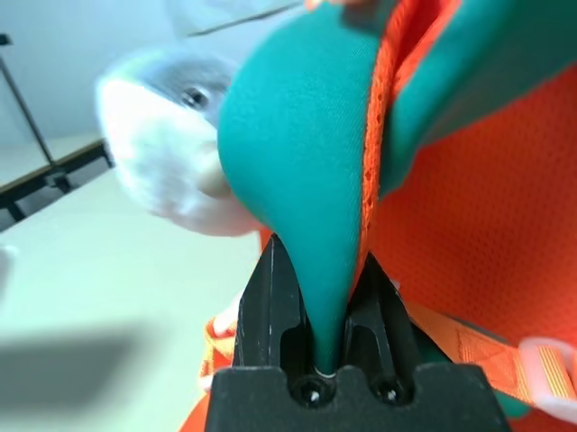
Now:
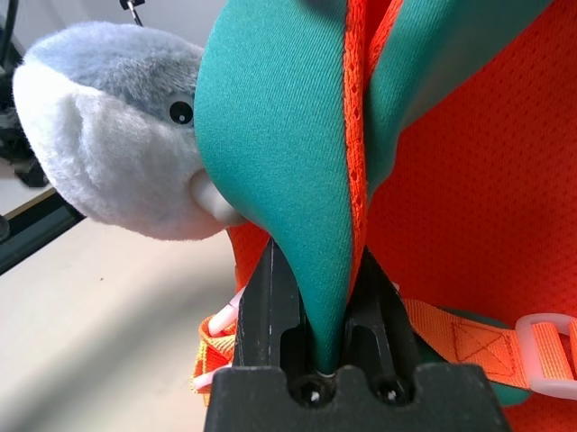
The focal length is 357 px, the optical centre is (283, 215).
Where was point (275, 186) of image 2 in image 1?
moved
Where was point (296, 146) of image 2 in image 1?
moved
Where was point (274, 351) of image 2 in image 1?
on the gripper
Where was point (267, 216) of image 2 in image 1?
moved
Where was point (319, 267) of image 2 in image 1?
moved
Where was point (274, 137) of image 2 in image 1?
moved
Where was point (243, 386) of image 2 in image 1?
on the gripper
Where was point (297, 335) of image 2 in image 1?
on the gripper
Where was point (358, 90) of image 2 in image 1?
moved
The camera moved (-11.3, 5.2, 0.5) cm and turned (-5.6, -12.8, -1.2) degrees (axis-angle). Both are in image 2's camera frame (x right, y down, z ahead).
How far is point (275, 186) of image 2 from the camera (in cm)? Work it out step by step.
Match in image 1: it moved, so can't triangulate
Estimated depth ~ 7.9 cm
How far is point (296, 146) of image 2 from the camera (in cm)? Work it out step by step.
Match in image 1: it moved, so can't triangulate
Estimated depth ~ 7.5 cm
